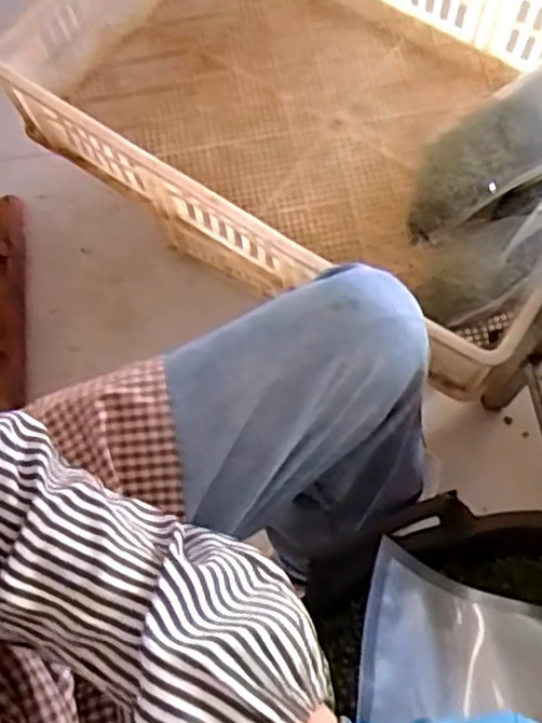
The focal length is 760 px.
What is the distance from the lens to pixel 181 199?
0.75m

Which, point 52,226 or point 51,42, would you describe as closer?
point 51,42

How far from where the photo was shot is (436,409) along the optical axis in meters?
0.98

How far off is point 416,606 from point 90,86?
25.98 inches

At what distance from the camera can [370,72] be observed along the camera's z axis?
83.5 centimetres

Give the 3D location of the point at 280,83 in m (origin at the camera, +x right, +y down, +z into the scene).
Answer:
(0.010, -0.310, 0.837)

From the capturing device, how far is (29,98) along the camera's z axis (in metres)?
0.73

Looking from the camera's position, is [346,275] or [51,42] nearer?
[346,275]

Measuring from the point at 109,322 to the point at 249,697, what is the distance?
721 millimetres

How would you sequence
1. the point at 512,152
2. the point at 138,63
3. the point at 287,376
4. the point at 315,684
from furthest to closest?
the point at 138,63, the point at 512,152, the point at 287,376, the point at 315,684

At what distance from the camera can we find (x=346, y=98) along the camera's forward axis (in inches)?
32.52

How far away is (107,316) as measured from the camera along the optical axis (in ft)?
3.28

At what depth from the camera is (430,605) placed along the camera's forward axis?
19.47 inches

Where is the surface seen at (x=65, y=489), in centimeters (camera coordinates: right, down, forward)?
(-10.0, 6.2, 38.2)

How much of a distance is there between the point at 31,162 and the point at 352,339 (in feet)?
2.53

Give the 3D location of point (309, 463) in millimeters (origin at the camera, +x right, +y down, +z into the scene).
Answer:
(26, 68, 511)

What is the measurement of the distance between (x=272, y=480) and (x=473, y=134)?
0.39 meters

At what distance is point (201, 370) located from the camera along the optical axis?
499mm

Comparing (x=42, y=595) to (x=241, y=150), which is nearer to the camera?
(x=42, y=595)

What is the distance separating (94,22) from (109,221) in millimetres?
270

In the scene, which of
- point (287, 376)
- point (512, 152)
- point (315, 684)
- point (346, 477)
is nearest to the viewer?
point (315, 684)

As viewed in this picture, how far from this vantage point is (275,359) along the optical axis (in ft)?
1.59

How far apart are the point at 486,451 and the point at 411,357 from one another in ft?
1.69
